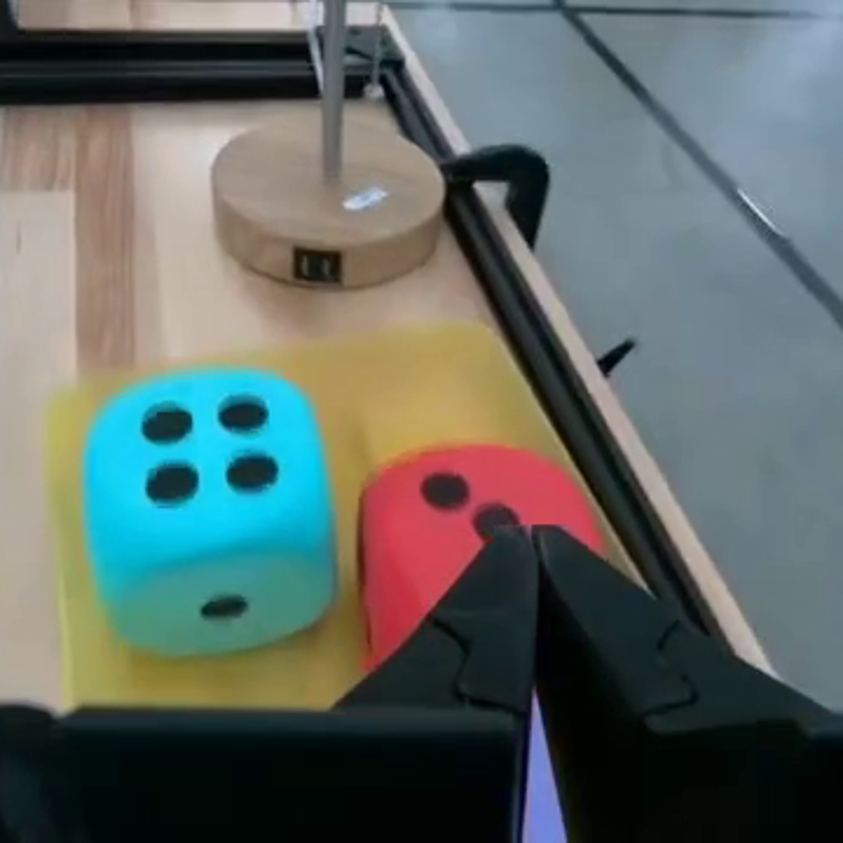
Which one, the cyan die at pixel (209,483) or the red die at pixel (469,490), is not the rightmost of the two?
the cyan die
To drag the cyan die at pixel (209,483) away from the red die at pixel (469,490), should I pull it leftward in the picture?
yes
